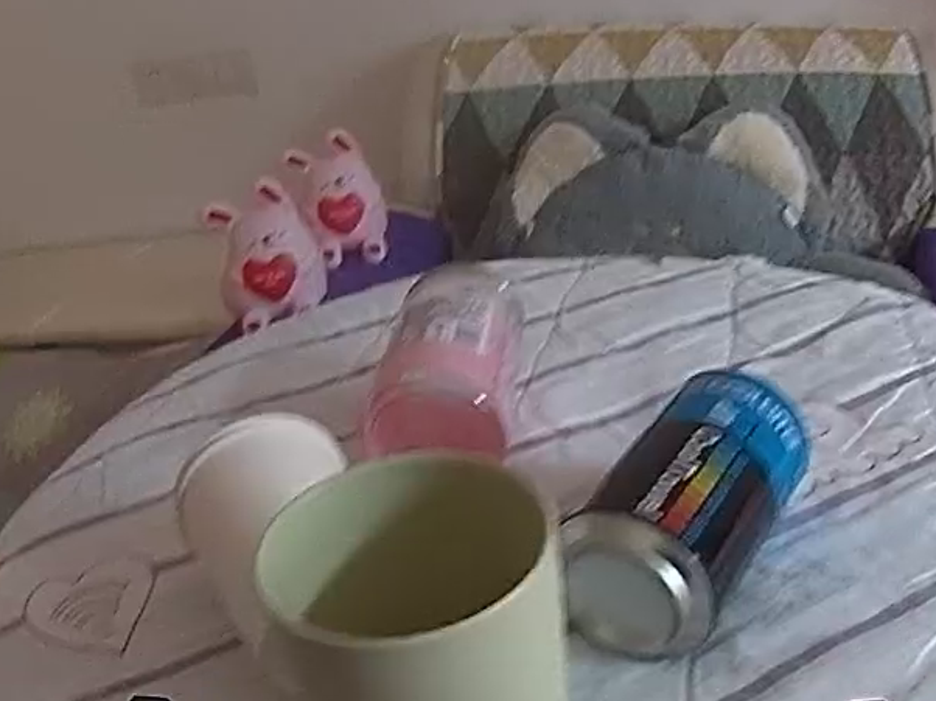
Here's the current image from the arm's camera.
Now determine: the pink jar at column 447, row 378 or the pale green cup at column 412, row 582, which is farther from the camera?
pink jar
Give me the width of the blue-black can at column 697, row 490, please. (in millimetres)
58
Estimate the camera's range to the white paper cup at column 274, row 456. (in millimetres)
359
